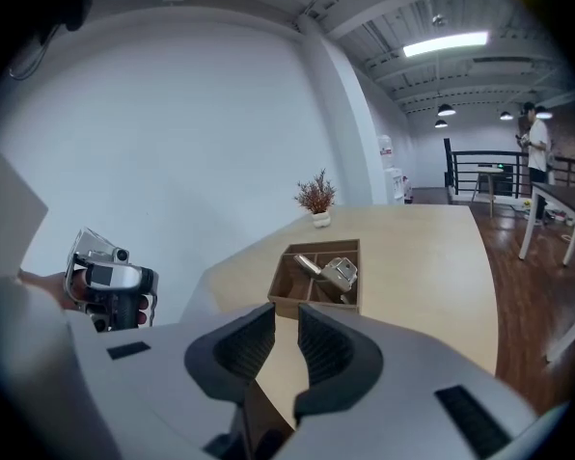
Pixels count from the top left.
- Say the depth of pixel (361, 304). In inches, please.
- It's roughly 11.0 inches from the lens.
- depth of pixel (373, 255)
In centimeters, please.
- That's 41.8 centimeters.
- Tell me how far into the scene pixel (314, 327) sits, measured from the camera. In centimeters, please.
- I'd estimate 7.8 centimeters.
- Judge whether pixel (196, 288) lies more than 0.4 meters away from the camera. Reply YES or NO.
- YES
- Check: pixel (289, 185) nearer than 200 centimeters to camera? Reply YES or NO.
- YES
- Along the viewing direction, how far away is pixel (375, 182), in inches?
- I'd say 51.7 inches.
